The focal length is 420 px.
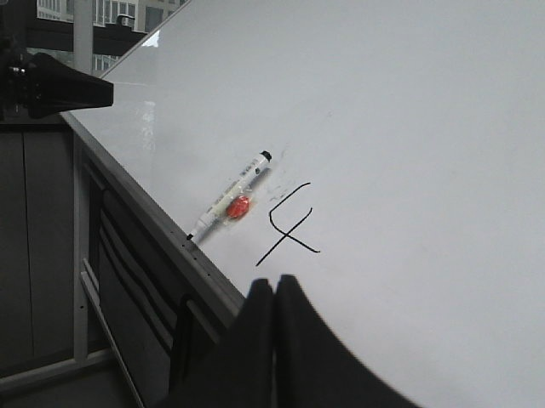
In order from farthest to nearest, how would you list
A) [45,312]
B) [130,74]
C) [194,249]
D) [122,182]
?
[45,312], [130,74], [122,182], [194,249]

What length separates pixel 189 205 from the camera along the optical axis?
19.95 inches

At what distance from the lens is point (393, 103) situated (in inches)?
17.69

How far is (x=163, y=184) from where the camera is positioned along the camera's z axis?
563mm

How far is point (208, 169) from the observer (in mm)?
535

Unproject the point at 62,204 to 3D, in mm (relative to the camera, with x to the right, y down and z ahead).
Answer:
(-542, 24, 1068)

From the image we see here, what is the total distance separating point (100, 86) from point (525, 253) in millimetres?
386

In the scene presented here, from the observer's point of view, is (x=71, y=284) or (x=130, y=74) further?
(x=71, y=284)

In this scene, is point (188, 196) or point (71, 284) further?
point (71, 284)

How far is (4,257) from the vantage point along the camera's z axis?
1046mm

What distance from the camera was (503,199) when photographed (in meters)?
0.327

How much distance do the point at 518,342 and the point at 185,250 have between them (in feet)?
1.039

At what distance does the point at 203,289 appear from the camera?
16.58 inches

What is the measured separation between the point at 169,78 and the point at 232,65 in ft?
0.476

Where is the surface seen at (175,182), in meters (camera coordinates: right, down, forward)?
(-0.132, -0.017, 0.552)

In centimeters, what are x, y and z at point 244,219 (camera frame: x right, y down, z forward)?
(-3.3, 2.6, 44.6)

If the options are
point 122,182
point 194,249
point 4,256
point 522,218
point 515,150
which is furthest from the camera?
point 4,256

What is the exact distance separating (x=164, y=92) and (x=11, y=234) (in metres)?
0.609

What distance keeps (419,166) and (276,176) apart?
155 millimetres

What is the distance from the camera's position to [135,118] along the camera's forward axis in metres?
0.722

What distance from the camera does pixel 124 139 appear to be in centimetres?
69.4

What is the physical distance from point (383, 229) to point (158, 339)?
0.438 m

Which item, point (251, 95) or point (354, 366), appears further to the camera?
point (251, 95)
